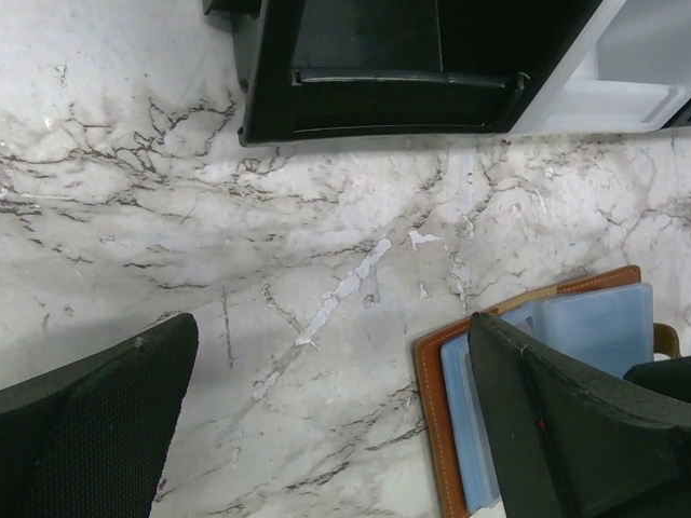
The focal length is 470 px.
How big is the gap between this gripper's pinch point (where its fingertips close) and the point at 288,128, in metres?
0.065

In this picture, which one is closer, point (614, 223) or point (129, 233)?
point (129, 233)

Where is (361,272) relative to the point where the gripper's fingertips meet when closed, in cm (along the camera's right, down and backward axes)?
(1.1, -1.4, -6.2)

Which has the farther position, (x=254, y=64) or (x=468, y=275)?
(x=468, y=275)

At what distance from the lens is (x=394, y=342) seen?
222 mm

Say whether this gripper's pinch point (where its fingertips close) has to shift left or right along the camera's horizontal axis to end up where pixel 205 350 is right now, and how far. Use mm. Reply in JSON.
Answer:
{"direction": "left", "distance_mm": 50}

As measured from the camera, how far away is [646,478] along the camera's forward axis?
6.1 cm

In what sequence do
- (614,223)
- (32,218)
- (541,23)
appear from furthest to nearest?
1. (614,223)
2. (541,23)
3. (32,218)

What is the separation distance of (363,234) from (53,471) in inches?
5.96

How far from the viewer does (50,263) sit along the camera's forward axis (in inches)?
6.11

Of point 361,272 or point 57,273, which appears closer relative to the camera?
point 57,273

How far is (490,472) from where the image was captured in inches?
9.44

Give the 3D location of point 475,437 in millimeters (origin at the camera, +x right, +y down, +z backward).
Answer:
(66, 91, -234)

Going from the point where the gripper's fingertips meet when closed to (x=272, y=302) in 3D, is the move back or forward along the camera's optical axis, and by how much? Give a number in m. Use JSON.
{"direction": "forward", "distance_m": 0.043}

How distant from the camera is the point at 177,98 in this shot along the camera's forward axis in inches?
6.71

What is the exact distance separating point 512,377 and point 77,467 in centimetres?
9.2

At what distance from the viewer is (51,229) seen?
0.155 meters

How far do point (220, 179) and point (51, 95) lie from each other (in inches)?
2.33

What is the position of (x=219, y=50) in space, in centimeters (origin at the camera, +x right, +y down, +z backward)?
(-4.7, -7.8, -17.7)

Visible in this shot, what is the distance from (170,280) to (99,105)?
6.4cm

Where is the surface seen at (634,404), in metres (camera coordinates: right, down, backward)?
(0.047, 0.024, -0.074)

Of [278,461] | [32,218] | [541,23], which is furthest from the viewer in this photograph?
[278,461]

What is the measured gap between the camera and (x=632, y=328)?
0.839ft

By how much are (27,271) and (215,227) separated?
0.062 metres

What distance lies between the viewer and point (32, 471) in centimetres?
7.3

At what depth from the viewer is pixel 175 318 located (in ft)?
0.447

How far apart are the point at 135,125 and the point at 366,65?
9.7cm
